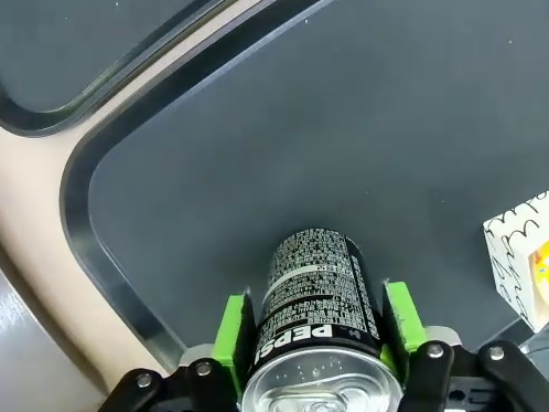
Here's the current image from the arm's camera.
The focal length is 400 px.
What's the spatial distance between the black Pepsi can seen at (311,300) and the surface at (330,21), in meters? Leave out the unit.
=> 0.143
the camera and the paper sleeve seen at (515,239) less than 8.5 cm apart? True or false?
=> False.
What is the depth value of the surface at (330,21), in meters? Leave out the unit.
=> 0.191
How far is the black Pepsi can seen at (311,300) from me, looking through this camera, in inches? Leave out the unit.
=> 5.0
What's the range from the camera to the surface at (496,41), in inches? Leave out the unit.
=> 7.4
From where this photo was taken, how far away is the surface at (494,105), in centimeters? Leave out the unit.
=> 19.7
